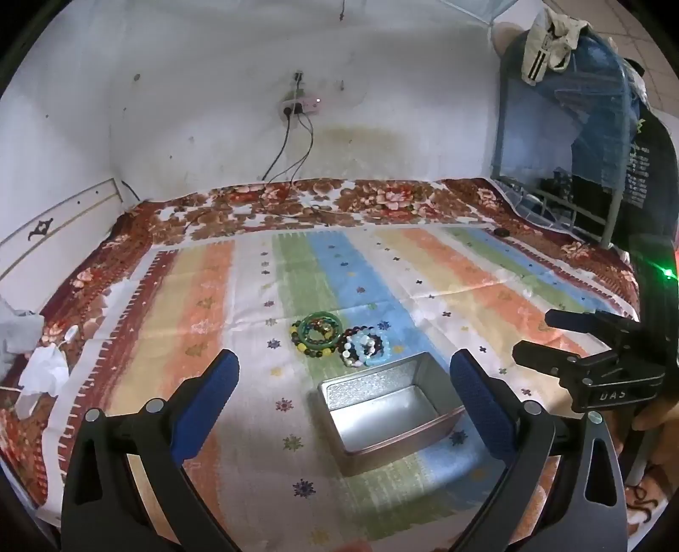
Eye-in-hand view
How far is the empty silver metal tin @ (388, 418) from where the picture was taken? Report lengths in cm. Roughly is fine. 29 centimeters.
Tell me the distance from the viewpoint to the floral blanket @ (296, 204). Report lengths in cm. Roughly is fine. 104 centimeters.
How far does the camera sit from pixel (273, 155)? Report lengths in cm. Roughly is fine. 109 centimeters.
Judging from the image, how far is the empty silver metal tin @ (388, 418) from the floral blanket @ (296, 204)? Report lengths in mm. 929 millimeters.
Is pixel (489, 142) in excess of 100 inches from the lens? No.
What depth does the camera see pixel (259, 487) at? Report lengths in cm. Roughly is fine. 20 centimeters.
